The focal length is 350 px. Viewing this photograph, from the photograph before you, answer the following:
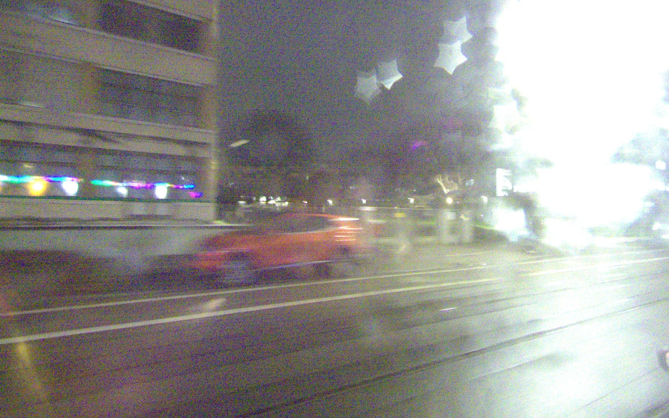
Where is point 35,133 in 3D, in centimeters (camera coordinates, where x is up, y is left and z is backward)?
(349, 1443, -1695)

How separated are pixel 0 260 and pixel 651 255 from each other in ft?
65.4

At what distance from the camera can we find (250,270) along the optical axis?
8.09 metres

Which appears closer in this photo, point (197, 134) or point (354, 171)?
point (197, 134)

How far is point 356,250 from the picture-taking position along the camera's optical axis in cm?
929

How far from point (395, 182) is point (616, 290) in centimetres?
1708

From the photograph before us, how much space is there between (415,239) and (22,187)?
19.6 metres

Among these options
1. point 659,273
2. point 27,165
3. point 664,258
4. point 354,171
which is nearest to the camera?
point 659,273

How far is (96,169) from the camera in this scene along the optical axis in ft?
60.6

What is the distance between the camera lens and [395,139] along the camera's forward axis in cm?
2563

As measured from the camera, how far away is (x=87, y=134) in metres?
17.9

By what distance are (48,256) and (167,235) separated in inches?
188

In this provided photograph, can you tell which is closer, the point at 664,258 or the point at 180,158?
the point at 664,258

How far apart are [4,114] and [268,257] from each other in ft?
55.6

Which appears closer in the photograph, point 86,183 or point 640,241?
point 86,183

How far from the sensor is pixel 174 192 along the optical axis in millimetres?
20365

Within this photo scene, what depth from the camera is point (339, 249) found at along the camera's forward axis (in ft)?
29.7

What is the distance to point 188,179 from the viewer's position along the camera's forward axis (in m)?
21.1

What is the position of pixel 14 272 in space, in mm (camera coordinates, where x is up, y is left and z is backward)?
(-1126, 5882, -6449)

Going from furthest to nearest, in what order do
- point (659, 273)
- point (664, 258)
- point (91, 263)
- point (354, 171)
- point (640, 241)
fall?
1. point (354, 171)
2. point (640, 241)
3. point (664, 258)
4. point (659, 273)
5. point (91, 263)

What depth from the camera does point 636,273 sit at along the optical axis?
943 cm

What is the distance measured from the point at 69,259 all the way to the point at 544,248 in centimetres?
1655

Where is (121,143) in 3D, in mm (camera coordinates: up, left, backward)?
(3352, 11351, -18788)
